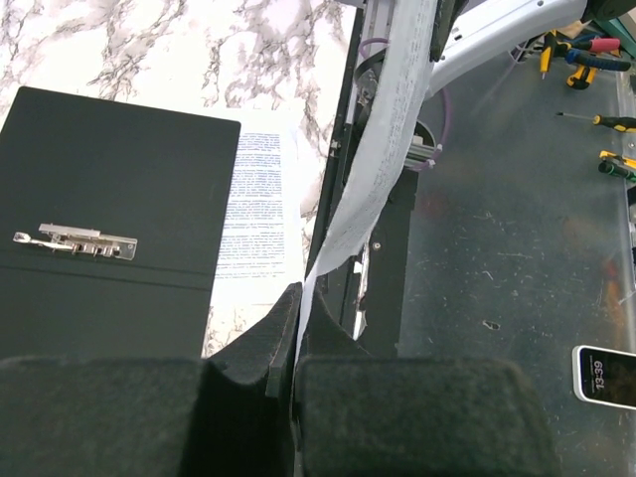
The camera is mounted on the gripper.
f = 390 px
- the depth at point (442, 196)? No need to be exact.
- I'd say 24 inches.
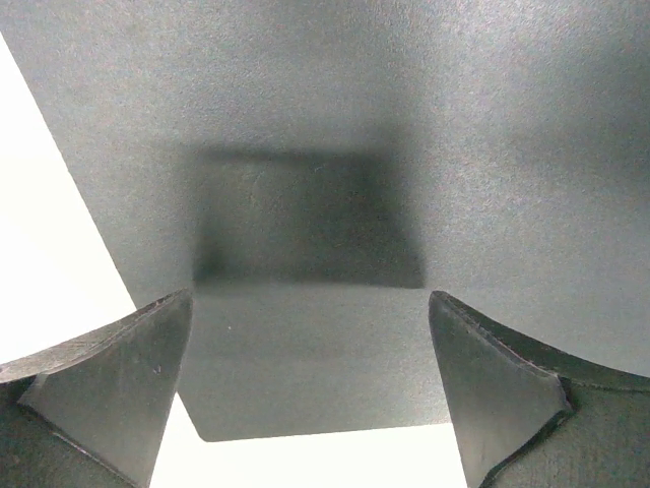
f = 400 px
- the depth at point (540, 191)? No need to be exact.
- I'd say 6 inches.
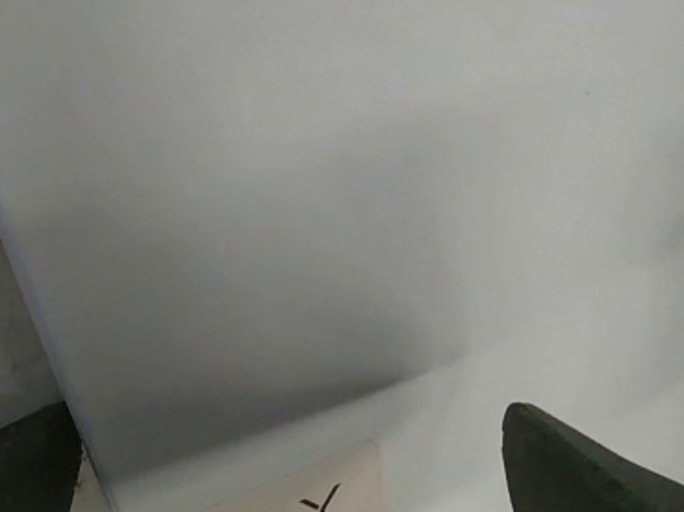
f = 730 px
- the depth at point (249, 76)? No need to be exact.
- I'd say 5 inches.
